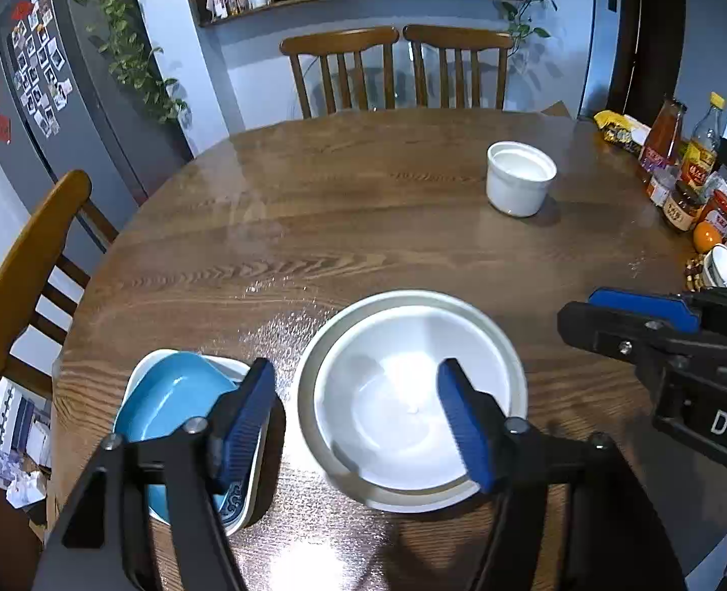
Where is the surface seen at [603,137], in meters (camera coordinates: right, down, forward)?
(0.512, -0.327, 0.443)

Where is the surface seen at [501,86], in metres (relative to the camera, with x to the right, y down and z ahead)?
(0.538, -0.803, 0.910)

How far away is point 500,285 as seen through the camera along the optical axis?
0.881 ft

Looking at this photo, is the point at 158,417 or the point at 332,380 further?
the point at 158,417

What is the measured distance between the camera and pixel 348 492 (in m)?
0.137

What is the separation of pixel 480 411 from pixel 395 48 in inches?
52.62

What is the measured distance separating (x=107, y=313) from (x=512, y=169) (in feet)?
1.749

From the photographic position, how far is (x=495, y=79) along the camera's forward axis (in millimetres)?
1016

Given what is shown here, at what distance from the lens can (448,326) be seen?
0.191 meters

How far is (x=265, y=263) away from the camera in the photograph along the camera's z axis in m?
0.315

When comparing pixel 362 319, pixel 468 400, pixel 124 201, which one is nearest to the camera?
pixel 468 400

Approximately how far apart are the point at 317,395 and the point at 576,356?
215 mm

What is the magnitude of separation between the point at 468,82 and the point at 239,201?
1.110 m

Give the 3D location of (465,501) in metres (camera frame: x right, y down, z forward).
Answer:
(0.069, 0.140, 0.169)

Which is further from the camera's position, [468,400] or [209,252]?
[209,252]

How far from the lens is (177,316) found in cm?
28.5

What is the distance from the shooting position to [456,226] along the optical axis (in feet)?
1.047

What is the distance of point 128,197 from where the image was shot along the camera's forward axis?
0.877 metres

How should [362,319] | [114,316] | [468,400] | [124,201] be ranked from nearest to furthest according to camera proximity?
1. [468,400]
2. [362,319]
3. [114,316]
4. [124,201]

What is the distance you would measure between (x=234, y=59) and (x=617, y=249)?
148.0 cm

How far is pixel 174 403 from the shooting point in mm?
212

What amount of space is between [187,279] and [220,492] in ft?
1.016

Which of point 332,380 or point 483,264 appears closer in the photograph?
point 332,380
